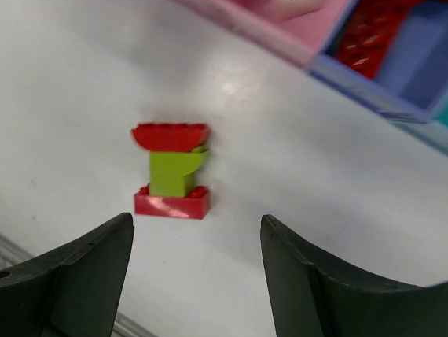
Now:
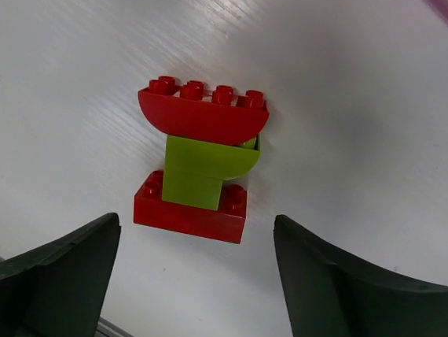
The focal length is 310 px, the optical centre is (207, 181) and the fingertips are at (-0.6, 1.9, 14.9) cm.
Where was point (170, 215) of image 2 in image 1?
[156, 204]
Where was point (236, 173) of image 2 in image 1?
[192, 169]
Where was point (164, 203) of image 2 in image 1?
[151, 196]
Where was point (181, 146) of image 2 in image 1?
[158, 157]
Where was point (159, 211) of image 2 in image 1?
[149, 203]
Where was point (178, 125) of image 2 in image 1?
[154, 145]
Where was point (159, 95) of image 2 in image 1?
[143, 129]
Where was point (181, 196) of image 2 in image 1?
[161, 190]
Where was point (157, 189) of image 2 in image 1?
[147, 189]
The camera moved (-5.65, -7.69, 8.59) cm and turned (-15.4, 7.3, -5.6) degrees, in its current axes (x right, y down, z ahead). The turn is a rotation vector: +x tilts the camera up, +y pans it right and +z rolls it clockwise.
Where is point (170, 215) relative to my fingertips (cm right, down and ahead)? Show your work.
Same point in image 1: (156, 204)
Lens distortion: small
Without the rotation = (156, 204) rotated by (15.4, -7.3, 5.6) degrees = (115, 112)
Shift in y = 112 - 215 = -103 px
Pixels from centre = 112 - 181 = -69 px
Depth = (focal length * move down - pixels from centre * move ahead) / shift = (310 * (-7.69) - (-69) * 8.59) / (-103) = (-2383.9 - (-592.71)) / (-103) = -1791.19 / (-103) = 17.4 cm
Right of the camera = (x - centre x) * depth / focal length = (170 - 207) * 17.4 / 310 = -2.1 cm
Down from the camera = (y - centre y) * depth / focal length = (215 - 181) * 17.4 / 310 = 1.9 cm
From the fingertips = (right, down, depth) - fingertips = (-2.1, 1.9, 17.4) - (-0.6, 1.9, 14.9) = (-1.5, 0.0, 2.5) cm
Between the fingers? no
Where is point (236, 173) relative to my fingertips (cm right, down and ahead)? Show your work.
Same point in image 1: (192, 169)
Lens distortion: small
Without the rotation = (192, 169) rotated by (15.4, -7.3, 5.6) degrees = (156, 78)
Shift in y = 78 - 173 = -95 px
Pixels from centre = 78 - 181 = -103 px
Depth = (focal length * move down - pixels from centre * move ahead) / shift = (310 * (-7.69) - (-103) * 8.59) / (-95) = (-2383.9 - (-884.77)) / (-95) = -1499.13 / (-95) = 15.8 cm
Right of the camera = (x - centre x) * depth / focal length = (236 - 207) * 15.8 / 310 = 1.5 cm
Down from the camera = (y - centre y) * depth / focal length = (173 - 181) * 15.8 / 310 = -0.4 cm
From the fingertips = (right, down, depth) - fingertips = (1.5, -0.4, 15.8) - (-0.6, 1.9, 14.9) = (2.1, -2.3, 0.9) cm
Between the fingers? no
